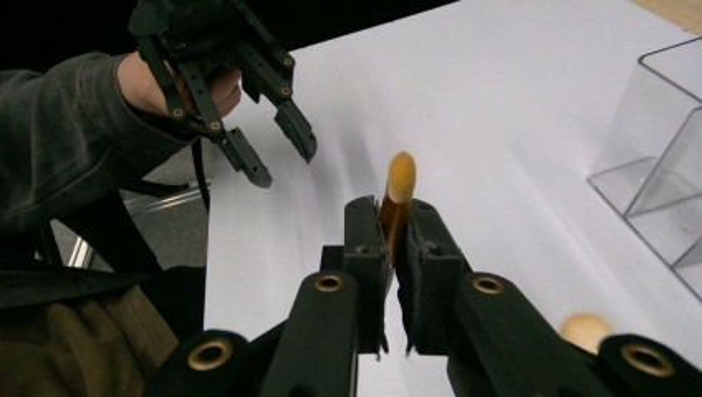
Please report the distance between the lens and the point at (86,291). Use mm.
=> 362 mm
Looking at this photo, what's the depth of the point at (254,268)? Use mm.
=> 293 mm
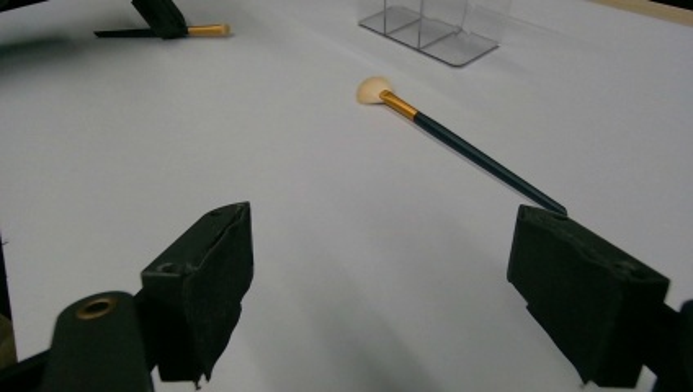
Please report the distance between the lens and the point at (198,242). Use mm.
=> 75 mm
Looking at this photo, what's the depth of the point at (280,317)? Use mm.
=> 157 mm
